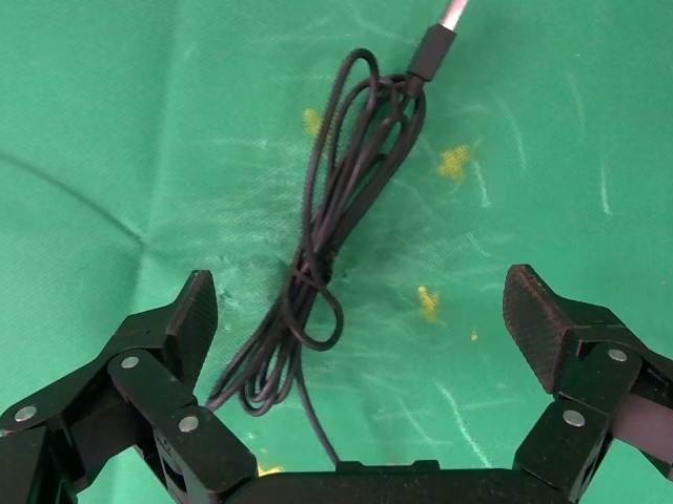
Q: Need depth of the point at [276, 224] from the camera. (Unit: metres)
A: approx. 0.18 m
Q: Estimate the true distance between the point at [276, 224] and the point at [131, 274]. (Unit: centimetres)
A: approx. 6 cm
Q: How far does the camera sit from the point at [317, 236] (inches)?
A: approx. 7 in
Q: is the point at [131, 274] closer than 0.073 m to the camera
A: nope
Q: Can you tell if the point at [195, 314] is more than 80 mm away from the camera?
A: yep
